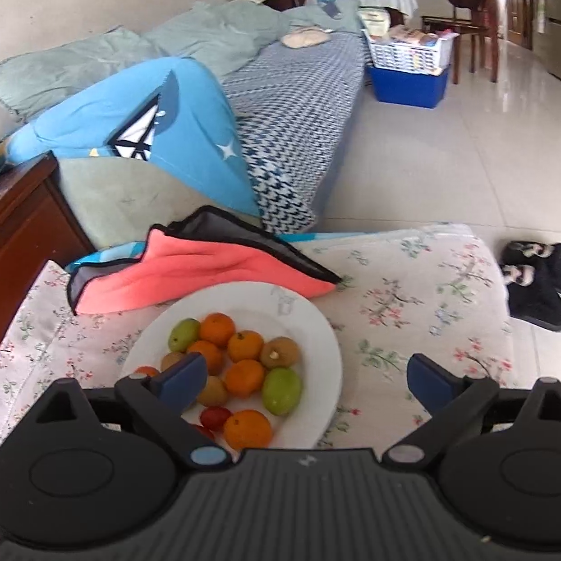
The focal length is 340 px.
distance camera the white plate at (x=274, y=311)
A rough figure will do.
The camera is 30 cm from the white plate at (x=274, y=311).

How far off is the brown kiwi at (x=282, y=352) from whoever took this picture? A rough figure will do.
About 25 cm.

Across, is the brown kiwi at (x=282, y=352) bigger than 2 cm?
Yes

